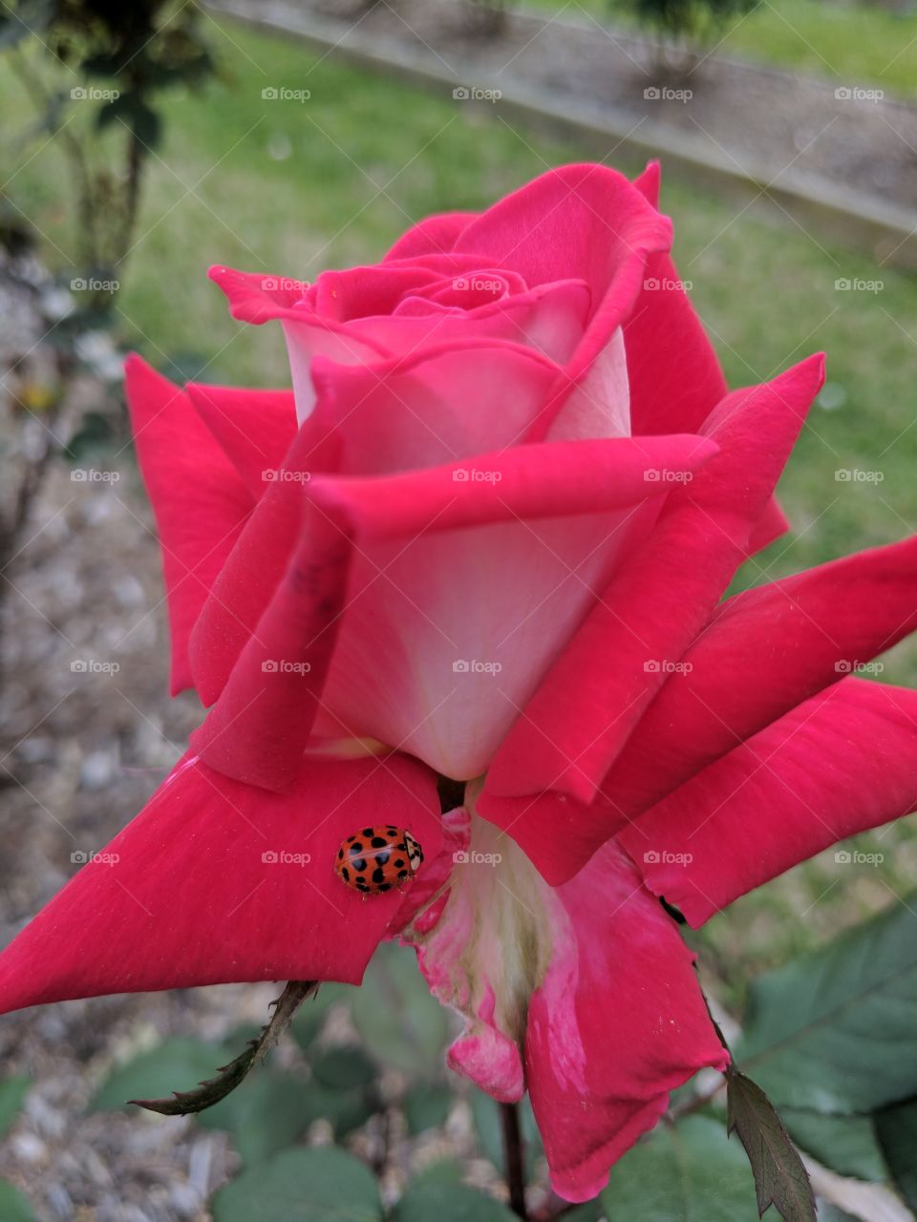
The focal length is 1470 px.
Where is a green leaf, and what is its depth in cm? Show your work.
Position in the image: (239, 1063)
Edges: (162, 1115), (314, 987)
Size in the image = √((314 - 162)² + (1115 - 987)²) = 199 px
Real size ≈ 1.6 cm
Distance from the camera = focal length × real size / size in the image = 1470 × 1.6 / 199 = 11.8 cm
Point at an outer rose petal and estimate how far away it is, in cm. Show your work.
Position in the image: (401, 614)
Edges: (203, 756), (694, 437)
Size in the image = √((694 - 203)² + (756 - 437)²) = 586 px
Real size ≈ 4.4 cm
Distance from the camera = focal length × real size / size in the image = 1470 × 4.4 / 586 = 11.0 cm
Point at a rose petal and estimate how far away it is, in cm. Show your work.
Position in the image: (655, 602)
Edges: (516, 830), (817, 357)
Size in the image = √((817 - 516)² + (830 - 357)²) = 561 px
Real size ≈ 4.4 cm
Distance from the camera = focal length × real size / size in the image = 1470 × 4.4 / 561 = 11.5 cm
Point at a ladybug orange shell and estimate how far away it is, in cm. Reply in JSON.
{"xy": [378, 859], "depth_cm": 11.6}
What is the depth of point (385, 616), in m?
0.114
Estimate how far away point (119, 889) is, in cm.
11.7
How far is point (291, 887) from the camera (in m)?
0.119
